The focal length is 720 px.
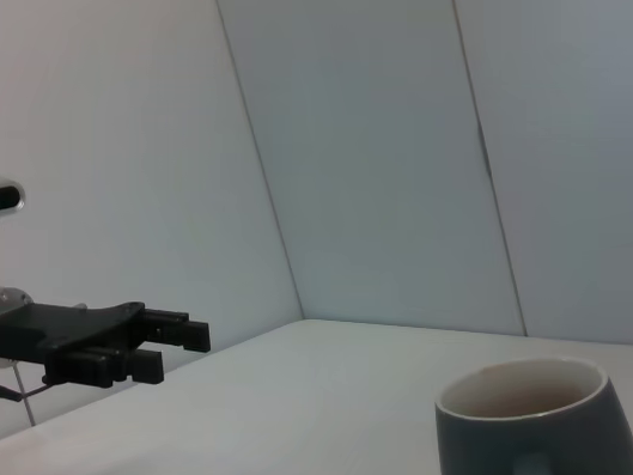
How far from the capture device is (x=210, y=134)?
0.942 meters

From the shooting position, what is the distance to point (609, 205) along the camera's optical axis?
0.582m

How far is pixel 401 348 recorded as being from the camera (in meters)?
0.756

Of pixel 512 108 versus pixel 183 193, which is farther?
pixel 183 193

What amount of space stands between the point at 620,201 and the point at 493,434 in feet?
1.075

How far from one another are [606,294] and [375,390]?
21.1cm

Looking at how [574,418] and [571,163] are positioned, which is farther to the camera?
[571,163]

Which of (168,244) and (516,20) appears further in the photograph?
(168,244)

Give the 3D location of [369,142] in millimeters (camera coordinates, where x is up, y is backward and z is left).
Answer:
(102, -784, -57)

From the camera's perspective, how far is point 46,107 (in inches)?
32.69

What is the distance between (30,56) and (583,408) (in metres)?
0.730

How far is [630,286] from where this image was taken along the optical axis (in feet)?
1.935

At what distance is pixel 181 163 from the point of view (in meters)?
0.919

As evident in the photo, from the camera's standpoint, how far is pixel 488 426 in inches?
12.32

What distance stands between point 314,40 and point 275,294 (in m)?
0.354

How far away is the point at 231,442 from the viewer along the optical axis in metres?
0.607

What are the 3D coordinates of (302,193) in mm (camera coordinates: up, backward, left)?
(56, -914, 18)

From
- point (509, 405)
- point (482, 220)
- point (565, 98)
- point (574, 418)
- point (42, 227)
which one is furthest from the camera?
point (42, 227)

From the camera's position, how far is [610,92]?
554mm

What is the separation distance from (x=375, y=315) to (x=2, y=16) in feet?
1.775

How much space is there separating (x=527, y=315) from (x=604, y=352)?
0.089 metres

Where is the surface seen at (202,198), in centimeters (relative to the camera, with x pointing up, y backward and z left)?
(5.1, -93.5, 14.7)

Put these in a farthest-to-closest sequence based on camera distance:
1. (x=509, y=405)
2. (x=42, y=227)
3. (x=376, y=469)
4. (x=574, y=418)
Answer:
(x=42, y=227) → (x=376, y=469) → (x=509, y=405) → (x=574, y=418)
